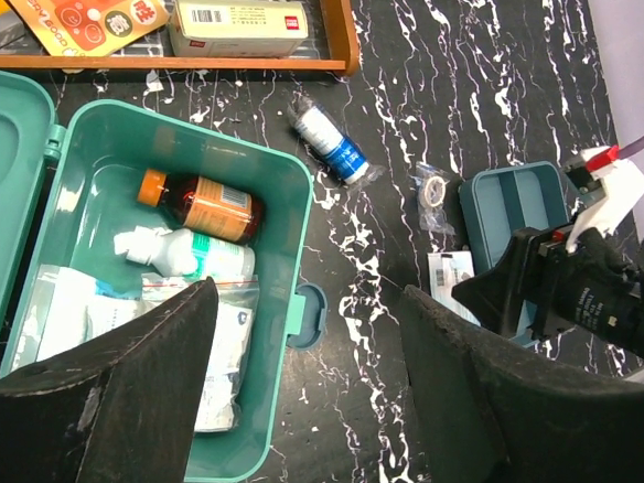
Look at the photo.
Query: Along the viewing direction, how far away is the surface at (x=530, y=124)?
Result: around 0.598m
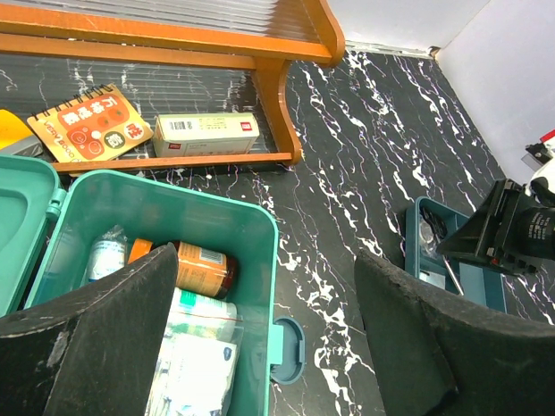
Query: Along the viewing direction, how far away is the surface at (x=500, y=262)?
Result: around 0.396m
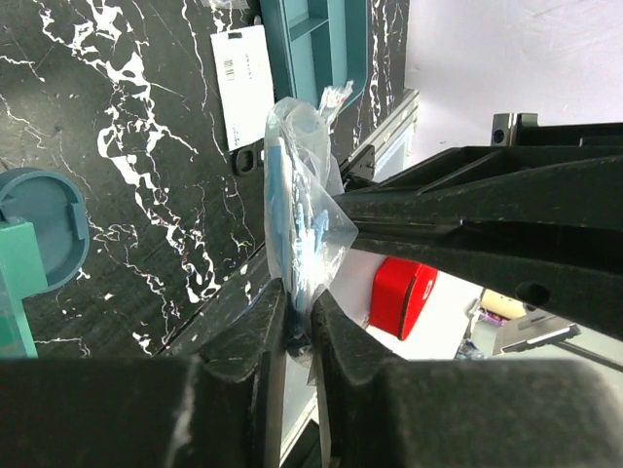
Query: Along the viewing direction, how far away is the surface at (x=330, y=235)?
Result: around 0.143m
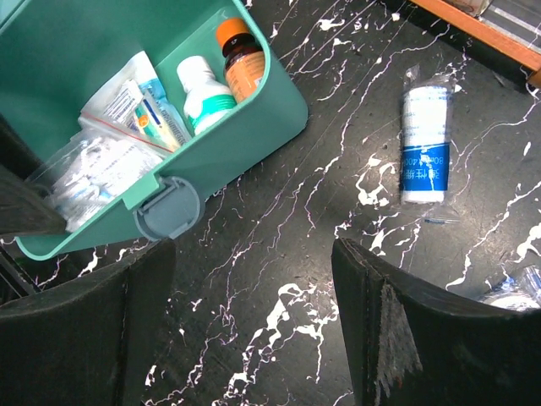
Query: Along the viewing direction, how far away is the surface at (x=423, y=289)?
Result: around 0.085m
